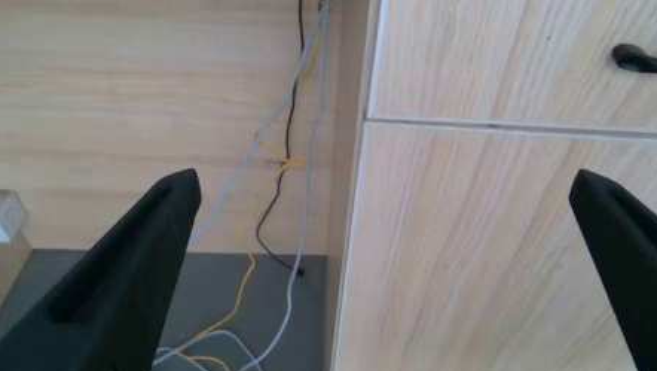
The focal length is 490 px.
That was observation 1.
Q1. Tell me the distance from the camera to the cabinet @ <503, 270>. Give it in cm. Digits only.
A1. 49.5

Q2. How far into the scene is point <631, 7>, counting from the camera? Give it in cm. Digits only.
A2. 30.6

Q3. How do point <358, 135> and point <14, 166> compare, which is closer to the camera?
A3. point <358, 135>

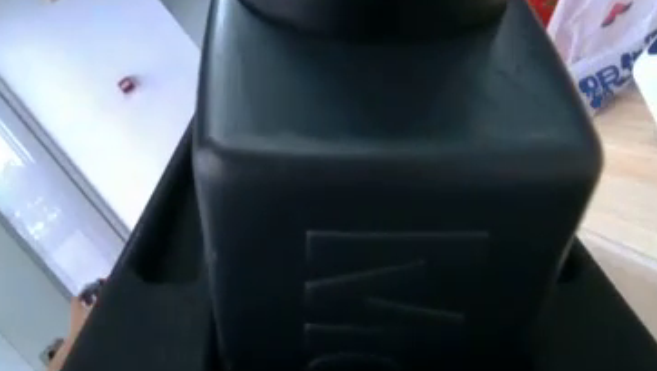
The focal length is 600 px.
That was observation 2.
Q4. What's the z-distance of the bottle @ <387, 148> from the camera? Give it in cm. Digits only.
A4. 5.5

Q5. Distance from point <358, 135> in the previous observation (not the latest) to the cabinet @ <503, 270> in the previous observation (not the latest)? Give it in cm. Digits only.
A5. 23.2

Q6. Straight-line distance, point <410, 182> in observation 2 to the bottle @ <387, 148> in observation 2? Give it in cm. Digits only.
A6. 0.4

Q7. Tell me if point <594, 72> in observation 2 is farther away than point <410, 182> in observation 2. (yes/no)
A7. yes

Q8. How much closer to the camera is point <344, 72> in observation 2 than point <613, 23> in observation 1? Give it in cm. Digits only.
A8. 25.2

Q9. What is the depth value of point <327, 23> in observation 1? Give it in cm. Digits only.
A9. 77.0

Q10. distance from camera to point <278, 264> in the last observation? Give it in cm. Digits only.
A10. 6.1

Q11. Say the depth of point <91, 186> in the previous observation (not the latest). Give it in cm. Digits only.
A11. 108.0

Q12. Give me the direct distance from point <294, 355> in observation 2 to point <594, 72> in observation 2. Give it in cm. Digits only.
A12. 48.8

